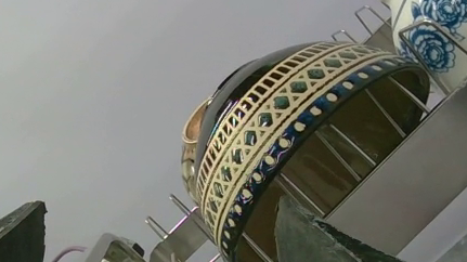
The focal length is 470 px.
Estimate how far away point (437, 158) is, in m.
0.181
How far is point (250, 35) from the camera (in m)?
0.780
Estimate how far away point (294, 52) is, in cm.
18.2
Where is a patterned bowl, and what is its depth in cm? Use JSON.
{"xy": [311, 113], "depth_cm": 15.6}
